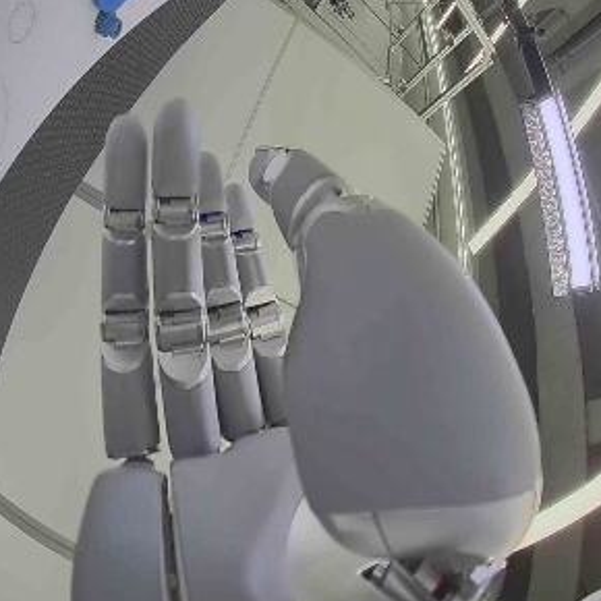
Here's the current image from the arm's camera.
Input: From where this photo was taken, how far away is the spot at pixel (523, 359)? (Unit: mm)
Output: That's 1774mm.
Input: What's the range from the camera to the spot at pixel (262, 112)? (Unit: mm)
Output: 1027mm, roughly.
Input: Would you say the spot at pixel (206, 27) is behind the spot at pixel (301, 90), depth-wise, from the camera's view?
Output: no
